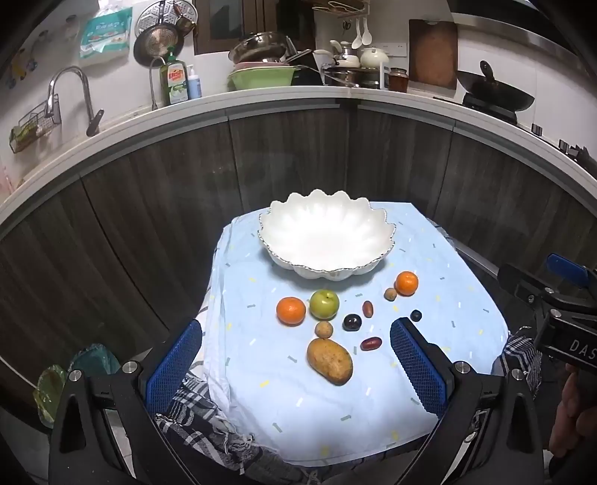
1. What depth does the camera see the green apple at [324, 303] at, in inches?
13.5 in.
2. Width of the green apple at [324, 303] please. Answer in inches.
1.8 in.
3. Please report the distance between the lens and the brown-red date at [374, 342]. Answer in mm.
310 mm.
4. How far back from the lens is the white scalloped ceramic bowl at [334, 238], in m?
0.518 m.
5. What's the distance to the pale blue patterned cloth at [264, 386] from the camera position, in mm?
276 mm.
